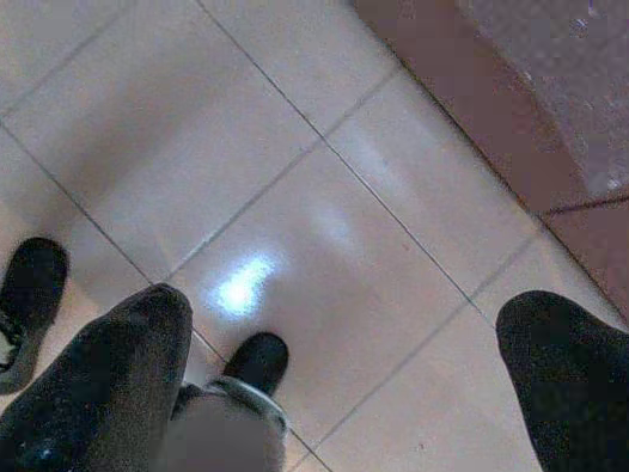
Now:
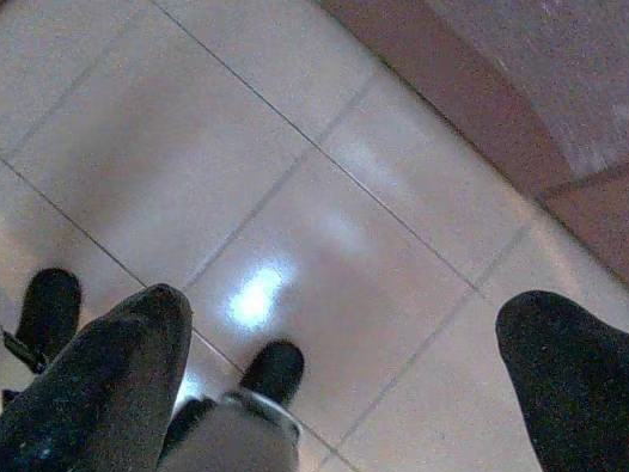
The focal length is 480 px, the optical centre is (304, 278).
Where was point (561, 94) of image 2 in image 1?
[583, 112]
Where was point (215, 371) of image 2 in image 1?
[199, 357]
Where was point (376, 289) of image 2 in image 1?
[370, 291]
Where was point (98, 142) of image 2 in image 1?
[99, 112]
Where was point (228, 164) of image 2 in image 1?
[232, 148]
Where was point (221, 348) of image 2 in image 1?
[206, 335]
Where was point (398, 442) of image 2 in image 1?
[378, 447]
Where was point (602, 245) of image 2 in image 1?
[599, 268]
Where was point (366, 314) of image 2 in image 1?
[358, 316]
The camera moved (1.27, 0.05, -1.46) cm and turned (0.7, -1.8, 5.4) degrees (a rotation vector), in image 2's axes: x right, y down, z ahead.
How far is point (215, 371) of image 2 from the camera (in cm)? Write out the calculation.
In image 1: (199, 357)
Lens distortion: small
With the camera's turn undone = (199, 357) rotated by (-0.7, 1.8, -5.4) degrees = (223, 371)
Disparity in x = 223 − 215 = 8 px, too small to triangulate
Depth by eye ≈ 65.7 cm
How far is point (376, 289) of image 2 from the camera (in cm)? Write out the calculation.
In image 1: (370, 291)
Lens distortion: small
With the camera's turn undone = (370, 291) rotated by (-0.7, 1.8, -5.4) degrees = (387, 290)
Disparity in x = 387 − 376 = 11 px
Pixels from centre = 387 − 304 = 83 px
Depth = (focal length × move right − pixels from centre × move ahead) / disparity = (480 × 1.27 − 83 × (-1.46)) / 11 = (609.6 − (-121.18)) / 11 = 730.78 / 11 = 66.4 cm
